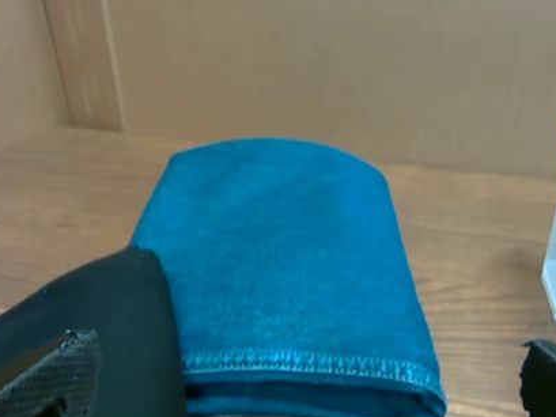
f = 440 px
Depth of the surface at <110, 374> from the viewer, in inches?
8.8 inches.
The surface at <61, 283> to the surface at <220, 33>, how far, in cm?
42.2 centimetres or so.
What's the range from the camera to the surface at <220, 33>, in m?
I'd say 0.586 metres.
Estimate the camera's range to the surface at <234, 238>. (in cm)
Looks like 35.5 centimetres.
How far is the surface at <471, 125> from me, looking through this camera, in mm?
The camera is 557 millimetres from the surface at <471, 125>.
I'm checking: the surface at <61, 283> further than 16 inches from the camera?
no
